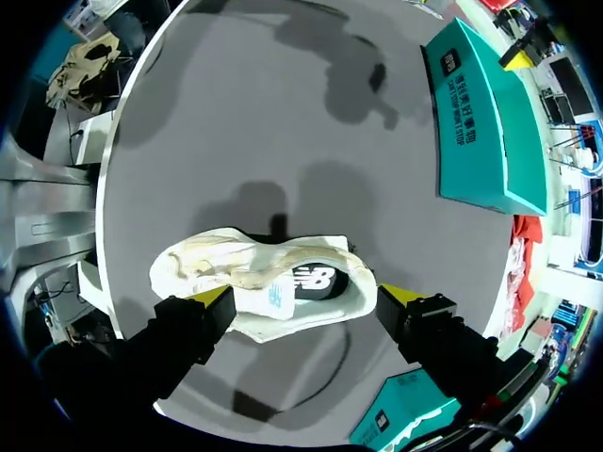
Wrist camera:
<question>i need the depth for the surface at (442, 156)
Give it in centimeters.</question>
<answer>Approximately 28.1 cm.</answer>
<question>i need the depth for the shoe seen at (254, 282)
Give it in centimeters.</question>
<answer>Approximately 16.6 cm.</answer>
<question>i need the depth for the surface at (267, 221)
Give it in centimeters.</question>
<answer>Approximately 26.9 cm.</answer>
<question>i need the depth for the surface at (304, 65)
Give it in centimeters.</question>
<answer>Approximately 26.1 cm.</answer>
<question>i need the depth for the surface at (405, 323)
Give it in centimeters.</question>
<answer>Approximately 6.7 cm.</answer>
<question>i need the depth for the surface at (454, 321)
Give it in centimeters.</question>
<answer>Approximately 5.5 cm.</answer>
